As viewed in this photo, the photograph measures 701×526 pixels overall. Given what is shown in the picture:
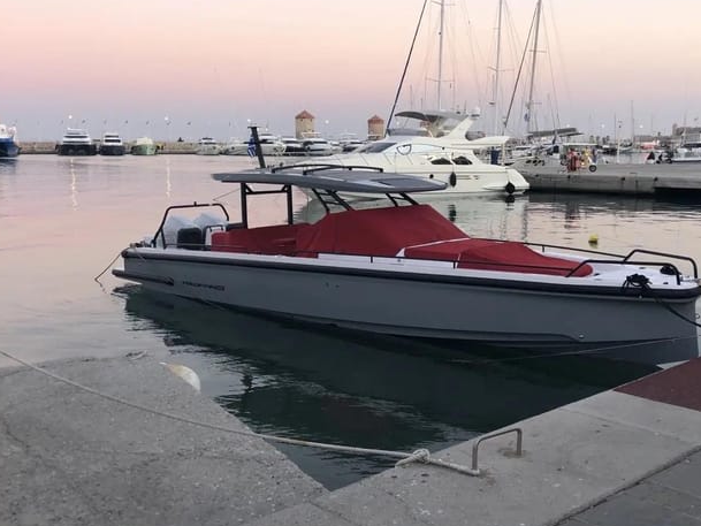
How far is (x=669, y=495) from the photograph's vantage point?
353cm

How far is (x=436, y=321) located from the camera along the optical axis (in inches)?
365

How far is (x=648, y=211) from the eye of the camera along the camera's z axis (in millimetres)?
28842

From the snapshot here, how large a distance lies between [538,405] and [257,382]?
342 cm

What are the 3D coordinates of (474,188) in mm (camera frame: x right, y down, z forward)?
(5902, -3550, 33916)

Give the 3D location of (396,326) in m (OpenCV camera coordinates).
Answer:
(0.62, 0.85, 9.68)

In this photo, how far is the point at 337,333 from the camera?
410 inches

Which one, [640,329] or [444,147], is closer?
[640,329]

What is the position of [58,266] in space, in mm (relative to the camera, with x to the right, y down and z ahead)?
(-6768, 74, 17138)

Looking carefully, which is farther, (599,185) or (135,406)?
(599,185)

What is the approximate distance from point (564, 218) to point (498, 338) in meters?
19.3

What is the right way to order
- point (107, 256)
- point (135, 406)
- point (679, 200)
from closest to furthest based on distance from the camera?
point (135, 406) < point (107, 256) < point (679, 200)

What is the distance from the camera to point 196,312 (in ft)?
40.5

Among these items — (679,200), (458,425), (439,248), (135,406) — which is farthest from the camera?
(679,200)

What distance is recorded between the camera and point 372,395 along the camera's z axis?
27.7 ft

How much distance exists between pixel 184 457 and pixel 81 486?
1.96ft

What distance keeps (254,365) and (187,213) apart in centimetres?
2149

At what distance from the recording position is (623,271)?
29.0 feet

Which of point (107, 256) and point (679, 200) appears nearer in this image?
point (107, 256)

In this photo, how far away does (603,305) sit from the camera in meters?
8.17

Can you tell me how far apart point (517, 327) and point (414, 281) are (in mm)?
1416

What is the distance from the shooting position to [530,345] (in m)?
8.85

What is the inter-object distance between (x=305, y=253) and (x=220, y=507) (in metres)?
6.64
